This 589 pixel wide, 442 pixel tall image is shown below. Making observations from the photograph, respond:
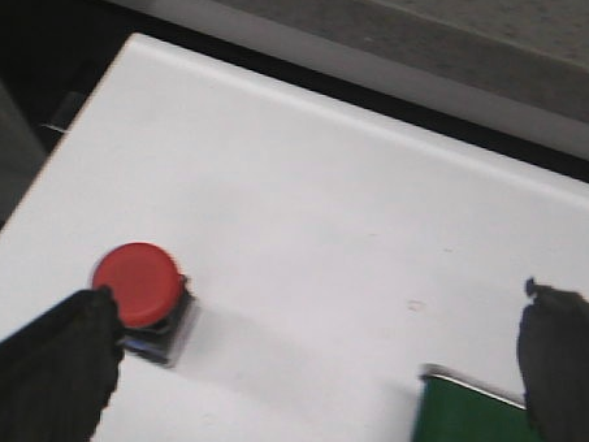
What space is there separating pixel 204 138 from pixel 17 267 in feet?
0.418

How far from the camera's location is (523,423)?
0.851 feet

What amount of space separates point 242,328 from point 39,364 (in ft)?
0.855

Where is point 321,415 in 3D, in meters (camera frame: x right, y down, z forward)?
(0.014, 0.096, 0.323)

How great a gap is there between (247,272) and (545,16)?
210 millimetres

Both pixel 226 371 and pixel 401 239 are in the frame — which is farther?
pixel 401 239

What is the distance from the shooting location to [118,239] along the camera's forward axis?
1.204 ft

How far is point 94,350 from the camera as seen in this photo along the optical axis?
0.104 m

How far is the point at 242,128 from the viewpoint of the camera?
402mm

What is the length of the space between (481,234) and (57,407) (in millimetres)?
314

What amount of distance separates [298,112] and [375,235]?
9.8 centimetres

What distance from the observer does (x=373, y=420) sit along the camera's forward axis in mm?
322

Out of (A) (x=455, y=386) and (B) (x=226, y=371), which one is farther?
(B) (x=226, y=371)

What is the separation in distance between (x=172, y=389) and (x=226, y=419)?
3.2cm

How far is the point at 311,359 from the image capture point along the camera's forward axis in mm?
336

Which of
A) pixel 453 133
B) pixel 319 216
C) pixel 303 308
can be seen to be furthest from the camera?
pixel 453 133

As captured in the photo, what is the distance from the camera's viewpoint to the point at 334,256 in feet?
1.193

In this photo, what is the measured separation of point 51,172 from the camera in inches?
15.16

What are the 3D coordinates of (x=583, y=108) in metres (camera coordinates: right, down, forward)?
(0.154, -0.060, 0.332)

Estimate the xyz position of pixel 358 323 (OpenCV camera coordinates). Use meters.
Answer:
(0.034, 0.055, 0.345)

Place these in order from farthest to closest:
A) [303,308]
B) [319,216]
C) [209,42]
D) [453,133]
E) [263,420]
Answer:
[209,42]
[453,133]
[319,216]
[303,308]
[263,420]

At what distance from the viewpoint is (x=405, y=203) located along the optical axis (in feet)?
1.247

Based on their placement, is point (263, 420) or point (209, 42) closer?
point (263, 420)
